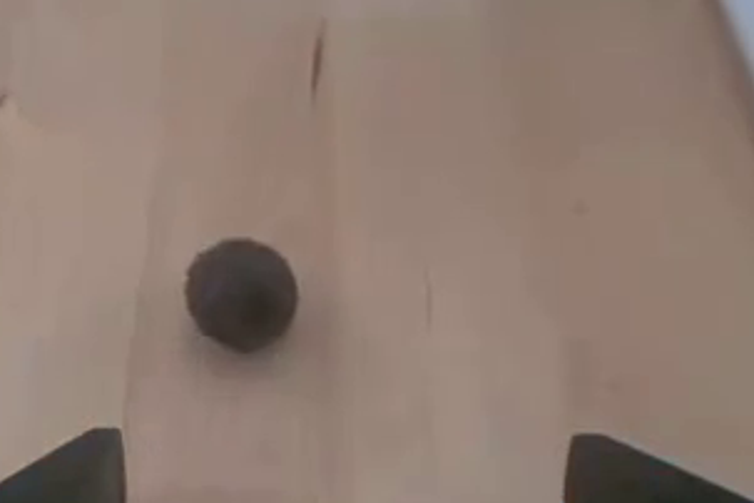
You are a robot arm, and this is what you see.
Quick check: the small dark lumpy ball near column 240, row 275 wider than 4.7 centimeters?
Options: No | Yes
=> No
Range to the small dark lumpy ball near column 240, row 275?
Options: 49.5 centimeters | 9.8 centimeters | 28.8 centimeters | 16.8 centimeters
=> 16.8 centimeters
